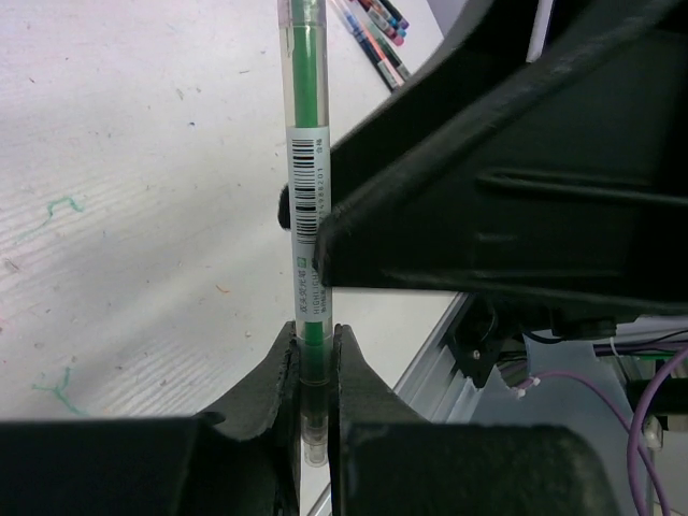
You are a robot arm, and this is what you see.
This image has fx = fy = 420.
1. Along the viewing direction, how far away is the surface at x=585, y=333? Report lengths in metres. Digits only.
0.375
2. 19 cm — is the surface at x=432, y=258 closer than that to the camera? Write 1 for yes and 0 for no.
1
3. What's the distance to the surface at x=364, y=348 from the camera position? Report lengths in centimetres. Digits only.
33.4
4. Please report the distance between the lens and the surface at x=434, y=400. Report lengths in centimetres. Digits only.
37.7
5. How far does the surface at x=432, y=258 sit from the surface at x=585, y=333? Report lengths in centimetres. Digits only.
35.7
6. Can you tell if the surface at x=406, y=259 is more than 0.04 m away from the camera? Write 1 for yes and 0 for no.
1
